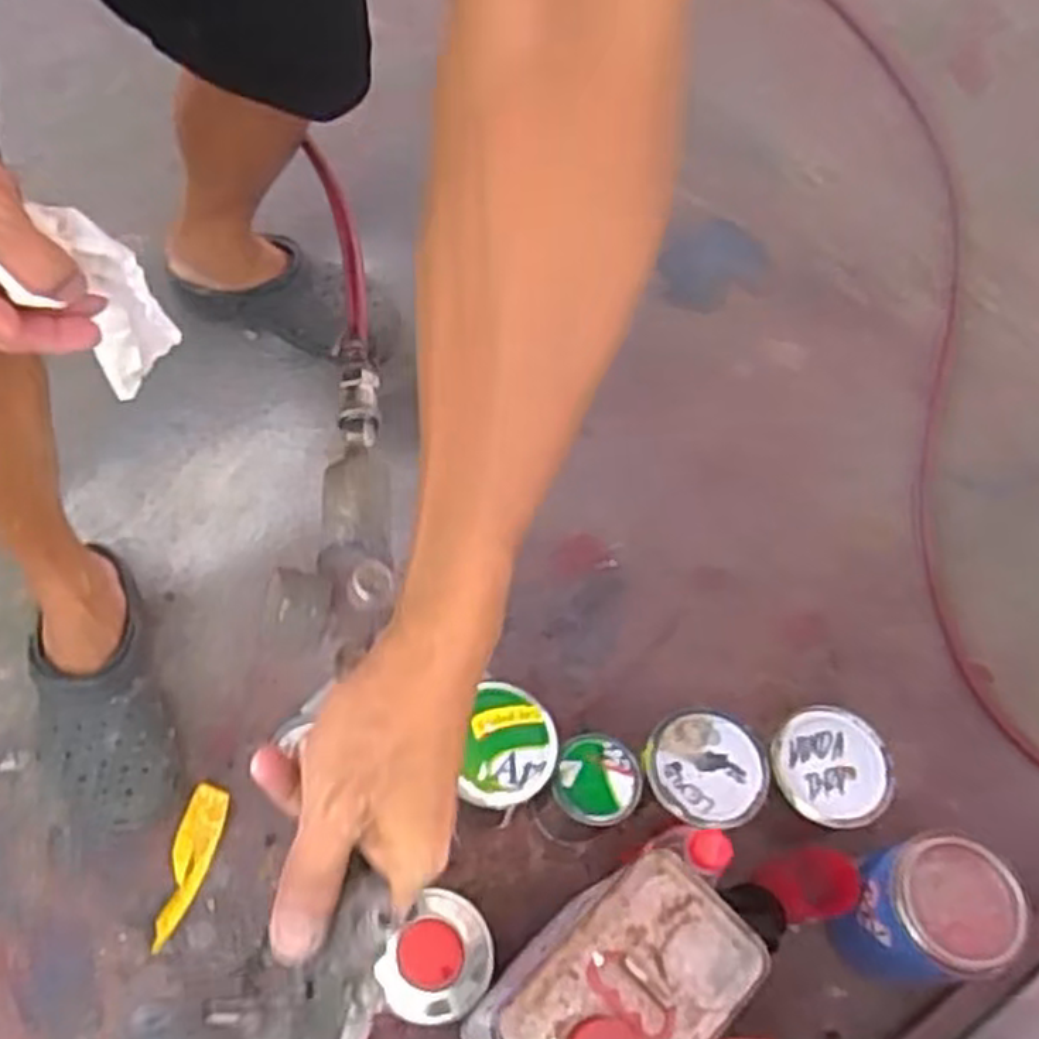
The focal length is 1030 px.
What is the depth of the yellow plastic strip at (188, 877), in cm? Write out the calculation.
Edge pixels: (217, 785), (156, 953)
Actual size ≈ 15.5 cm
Size in the image = √((217 - 156)² + (953 - 785)²) = 179 px
Distance = focal length × actual size / size in the image = 1030 × 15.5 / 179 = 89.2 cm
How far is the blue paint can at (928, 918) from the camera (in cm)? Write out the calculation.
Edge pixels: (827, 924), (1029, 924)
Actual size ≈ 16.7 cm
Size in the image = 1029 - 827 = 202 px
Distance = focal length × actual size / size in the image = 1030 × 16.7 / 202 = 85.2 cm
